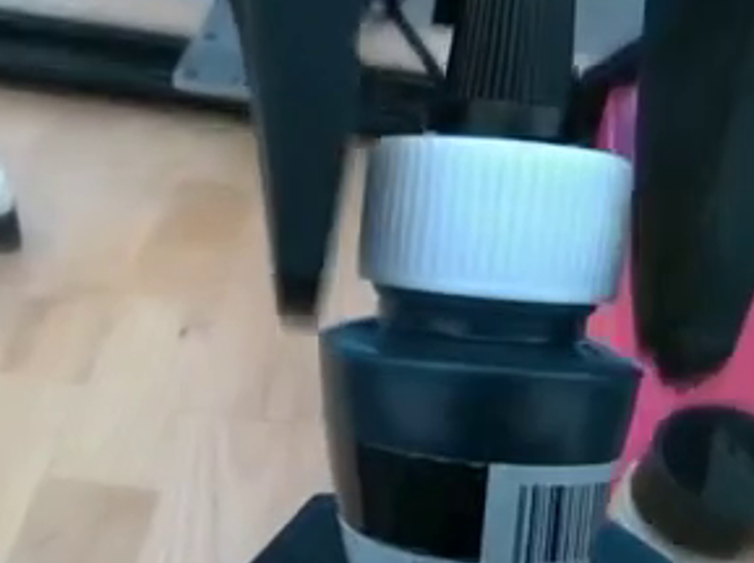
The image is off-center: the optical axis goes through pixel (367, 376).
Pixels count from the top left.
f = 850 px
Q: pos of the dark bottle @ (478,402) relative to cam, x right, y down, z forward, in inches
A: (0.4, 0.1, 2.9)
